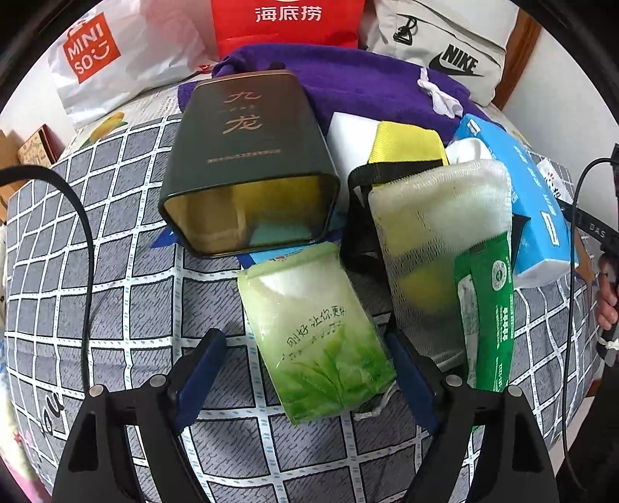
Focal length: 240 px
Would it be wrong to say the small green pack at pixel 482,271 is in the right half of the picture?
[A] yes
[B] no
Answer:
B
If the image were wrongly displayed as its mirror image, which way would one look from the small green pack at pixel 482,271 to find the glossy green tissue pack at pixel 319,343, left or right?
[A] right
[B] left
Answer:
A
